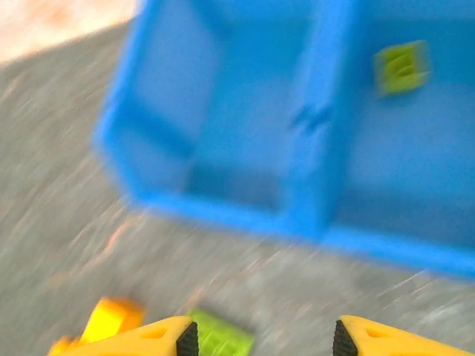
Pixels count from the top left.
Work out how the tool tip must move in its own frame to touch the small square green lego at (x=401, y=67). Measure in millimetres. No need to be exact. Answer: right by 115 mm; up by 51 mm; forward by 238 mm
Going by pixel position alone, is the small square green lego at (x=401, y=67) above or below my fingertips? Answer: above
